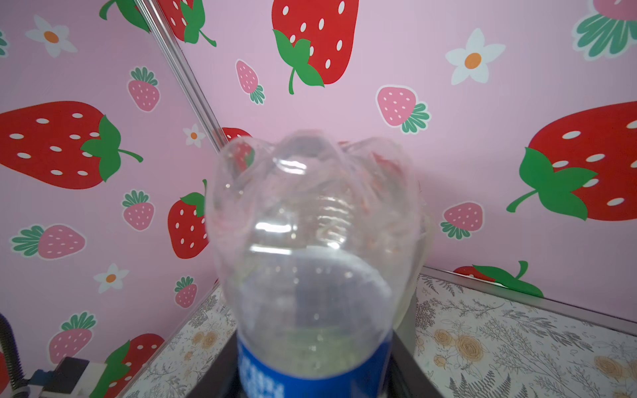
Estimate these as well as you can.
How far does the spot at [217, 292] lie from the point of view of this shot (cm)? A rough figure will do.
Approx. 68 centimeters
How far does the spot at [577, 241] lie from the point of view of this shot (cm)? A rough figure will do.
Approx. 35 centimeters
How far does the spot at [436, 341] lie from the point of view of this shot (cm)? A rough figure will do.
Approx. 42 centimeters
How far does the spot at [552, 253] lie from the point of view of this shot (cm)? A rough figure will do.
Approx. 38 centimeters
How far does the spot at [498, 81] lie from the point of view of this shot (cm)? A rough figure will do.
Approx. 30 centimeters
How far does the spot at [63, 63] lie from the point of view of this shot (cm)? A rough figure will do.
Approx. 44 centimeters
